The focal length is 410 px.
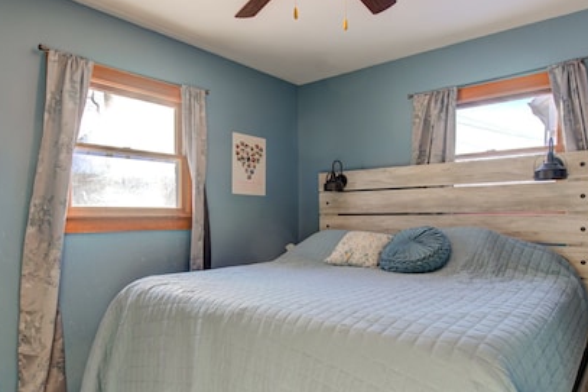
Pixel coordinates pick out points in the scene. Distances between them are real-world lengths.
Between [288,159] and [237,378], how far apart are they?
289 cm

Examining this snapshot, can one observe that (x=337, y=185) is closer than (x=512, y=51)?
No

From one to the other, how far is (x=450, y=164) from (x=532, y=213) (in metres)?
0.65

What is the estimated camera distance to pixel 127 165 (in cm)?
285

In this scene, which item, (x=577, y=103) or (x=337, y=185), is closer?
(x=577, y=103)

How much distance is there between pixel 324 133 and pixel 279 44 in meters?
1.07

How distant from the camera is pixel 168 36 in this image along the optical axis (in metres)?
3.07

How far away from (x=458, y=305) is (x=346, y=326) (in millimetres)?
541

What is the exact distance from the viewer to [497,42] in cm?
314

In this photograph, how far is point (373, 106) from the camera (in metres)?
3.77

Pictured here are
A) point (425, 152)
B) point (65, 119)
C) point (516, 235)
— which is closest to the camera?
point (65, 119)

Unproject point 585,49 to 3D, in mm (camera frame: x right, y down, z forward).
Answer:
(1891, -941, 2788)

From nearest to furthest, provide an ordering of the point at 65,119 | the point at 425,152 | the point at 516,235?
the point at 65,119, the point at 516,235, the point at 425,152

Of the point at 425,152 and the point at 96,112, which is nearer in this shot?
the point at 96,112

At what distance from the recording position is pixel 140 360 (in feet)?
5.94

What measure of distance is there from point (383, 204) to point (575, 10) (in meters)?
1.81

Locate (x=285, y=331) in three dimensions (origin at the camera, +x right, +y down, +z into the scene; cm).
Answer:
(-3, 46, 138)

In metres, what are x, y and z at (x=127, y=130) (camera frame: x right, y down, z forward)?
(-1.17, -0.45, 2.86)

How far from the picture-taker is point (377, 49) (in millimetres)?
3439

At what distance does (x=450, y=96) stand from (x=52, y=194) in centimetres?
287

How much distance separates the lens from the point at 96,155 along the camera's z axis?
266 centimetres

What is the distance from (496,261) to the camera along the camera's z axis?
2503 millimetres

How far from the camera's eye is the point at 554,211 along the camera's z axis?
8.87ft
